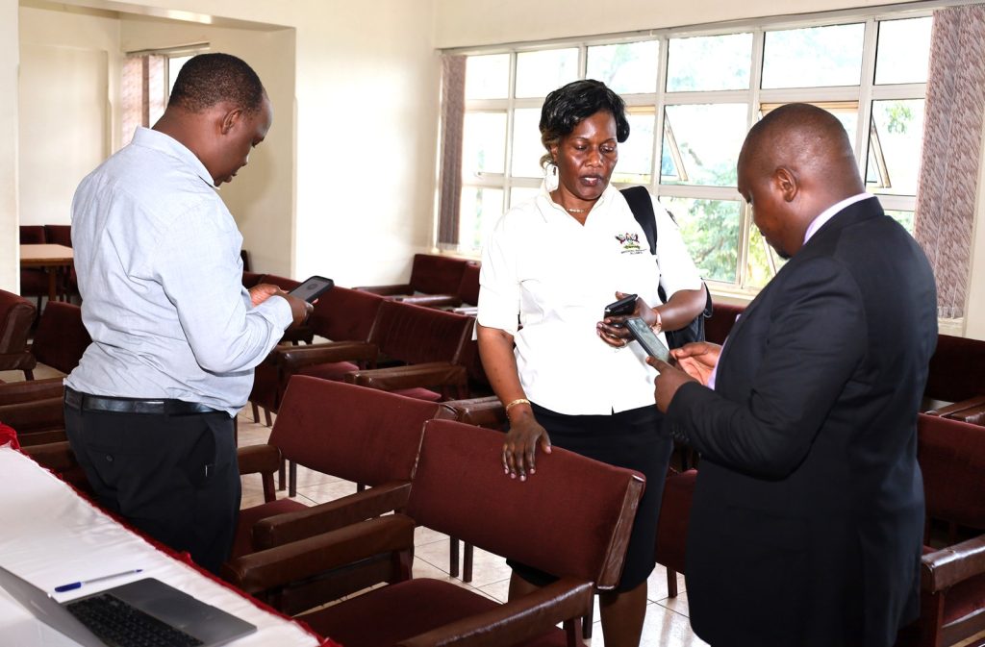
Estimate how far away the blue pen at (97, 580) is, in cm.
150.5
